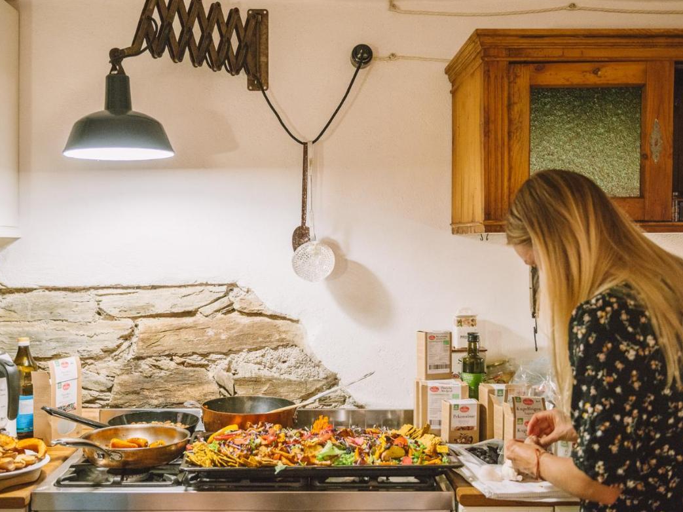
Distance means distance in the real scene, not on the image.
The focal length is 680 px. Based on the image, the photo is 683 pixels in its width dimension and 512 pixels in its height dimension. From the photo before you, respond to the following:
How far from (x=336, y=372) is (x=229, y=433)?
1.99ft

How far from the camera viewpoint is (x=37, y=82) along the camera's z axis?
2.51 metres

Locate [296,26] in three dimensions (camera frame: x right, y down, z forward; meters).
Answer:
(-0.17, -0.85, 2.54)

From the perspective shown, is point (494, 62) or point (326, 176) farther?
point (326, 176)

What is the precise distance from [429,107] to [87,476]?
1695 mm

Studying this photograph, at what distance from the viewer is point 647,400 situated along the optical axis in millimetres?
1304

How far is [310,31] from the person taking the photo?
8.34 ft

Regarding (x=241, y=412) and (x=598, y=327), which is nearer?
(x=598, y=327)

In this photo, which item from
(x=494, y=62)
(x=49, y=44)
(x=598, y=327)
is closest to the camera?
(x=598, y=327)

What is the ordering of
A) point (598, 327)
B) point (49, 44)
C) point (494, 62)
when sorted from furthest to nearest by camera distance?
point (49, 44), point (494, 62), point (598, 327)

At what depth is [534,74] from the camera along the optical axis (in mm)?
2135

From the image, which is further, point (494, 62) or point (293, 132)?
point (293, 132)

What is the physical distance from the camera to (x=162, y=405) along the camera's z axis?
2529mm

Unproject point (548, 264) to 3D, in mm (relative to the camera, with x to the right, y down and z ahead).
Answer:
(431, 17, 1426)

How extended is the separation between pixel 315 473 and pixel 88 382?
1.09 meters

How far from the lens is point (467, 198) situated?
234 centimetres

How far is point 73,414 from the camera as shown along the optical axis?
221cm

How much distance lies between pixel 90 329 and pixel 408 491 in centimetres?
135

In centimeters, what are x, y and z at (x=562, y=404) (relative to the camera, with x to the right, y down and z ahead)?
(58, 39, 180)

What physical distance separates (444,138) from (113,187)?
1242 millimetres

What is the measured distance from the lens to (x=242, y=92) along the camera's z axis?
2.54 metres

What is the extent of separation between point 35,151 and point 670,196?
7.22 ft

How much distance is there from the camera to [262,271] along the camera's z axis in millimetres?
2554
